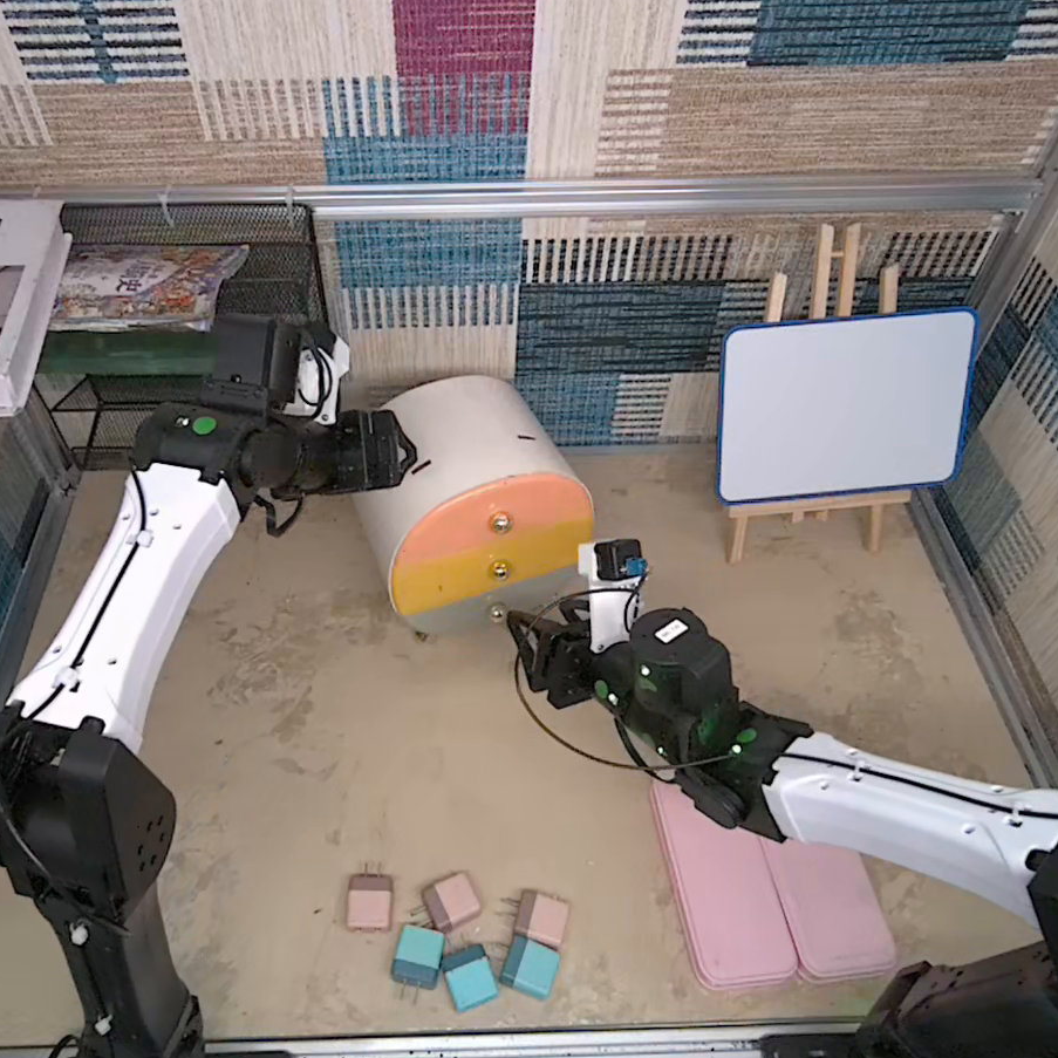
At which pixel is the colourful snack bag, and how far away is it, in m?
(102, 287), 0.857 m
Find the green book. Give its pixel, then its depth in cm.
(102, 353), 97.3 cm
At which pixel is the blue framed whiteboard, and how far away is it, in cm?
(809, 407), 103.0 cm
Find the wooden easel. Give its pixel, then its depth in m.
(742, 516), 1.078 m
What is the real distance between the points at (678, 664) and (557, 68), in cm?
60.3
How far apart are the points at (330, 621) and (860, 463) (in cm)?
66.5
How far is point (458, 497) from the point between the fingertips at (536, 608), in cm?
12.9
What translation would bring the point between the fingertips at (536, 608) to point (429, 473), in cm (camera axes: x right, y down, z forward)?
-10.2, -13.0, 4.8
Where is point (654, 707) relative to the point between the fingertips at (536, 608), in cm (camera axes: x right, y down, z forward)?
7.2, 5.9, -17.6
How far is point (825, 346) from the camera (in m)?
1.007
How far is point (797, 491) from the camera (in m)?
1.072
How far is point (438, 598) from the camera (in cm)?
94.0
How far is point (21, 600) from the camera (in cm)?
115.1
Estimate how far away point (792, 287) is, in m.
0.978
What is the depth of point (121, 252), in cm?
95.9
